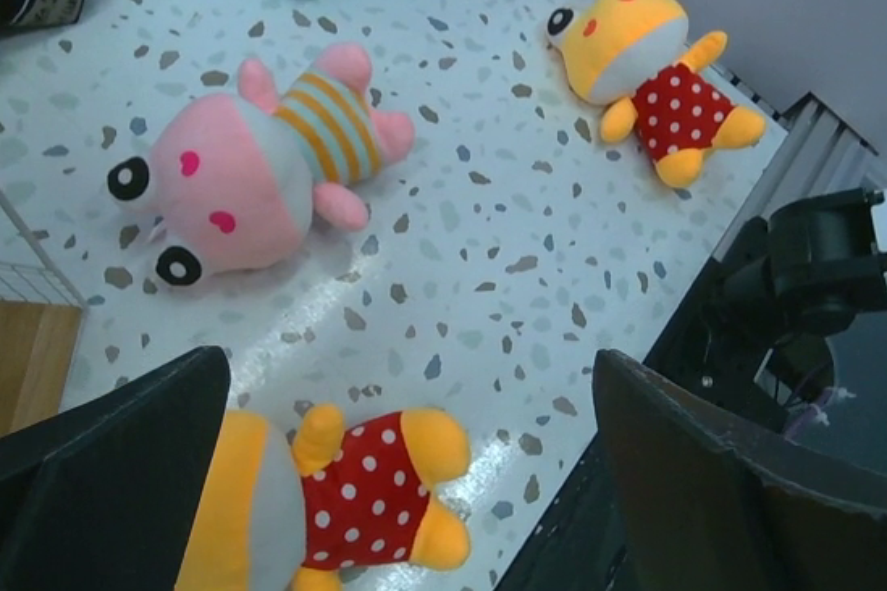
| distance from camera to the striped outfit at (x=327, y=115) | 431 mm |
| the red polka-dot outfit at (x=365, y=502) span across | 69 mm |
| which farther the red polka-dot outfit at (x=365, y=502) vs the toy at (x=632, y=67) | The toy |
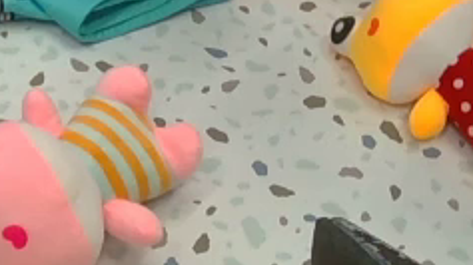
| distance from camera to the striped outfit at (x=108, y=130) | 535 mm |
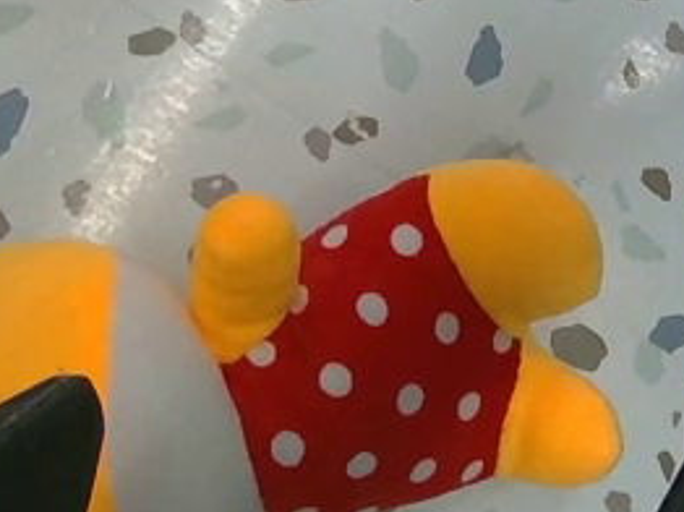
| distance from camera to the red polka-dot outfit at (x=374, y=398) | 243 mm |
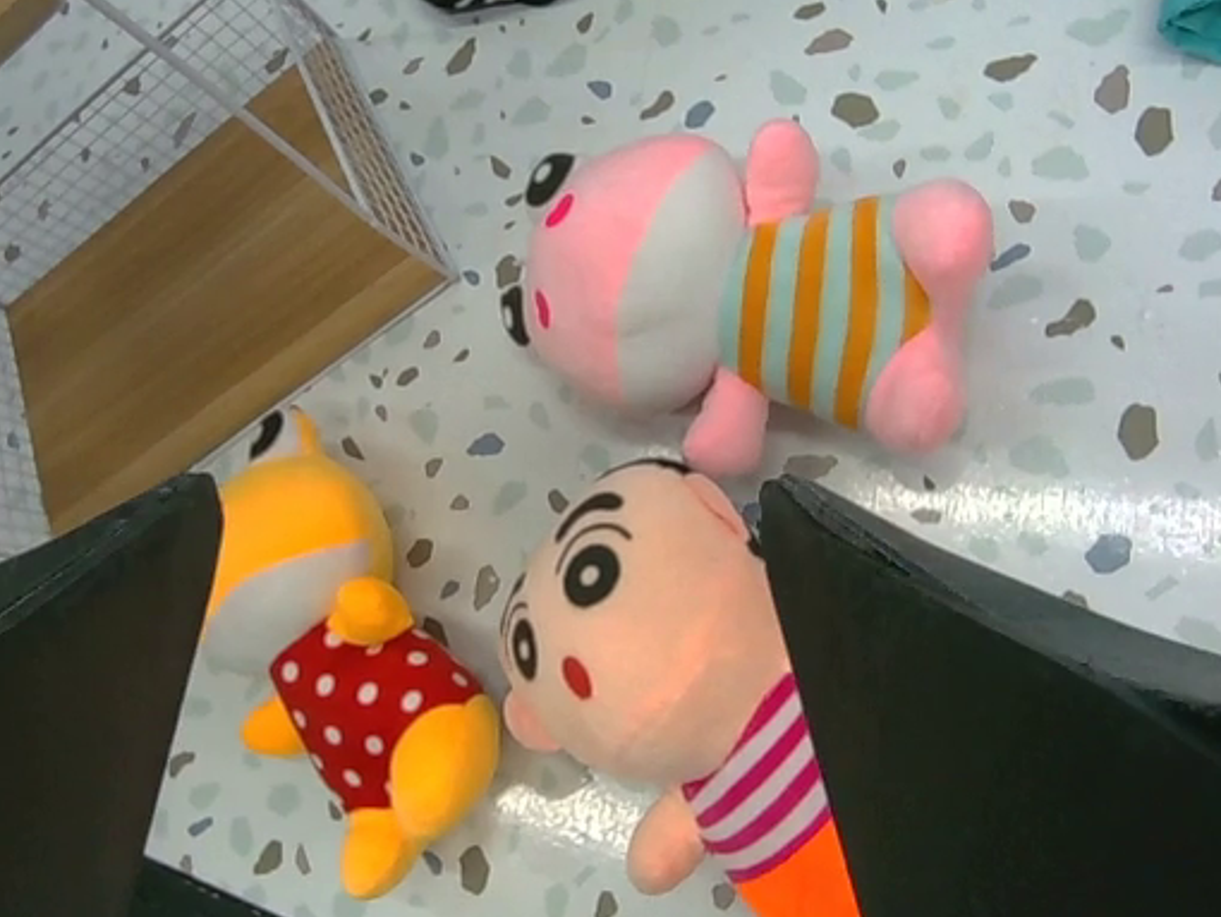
| distance from camera to the red polka-dot outfit at (x=355, y=700) | 373 mm |
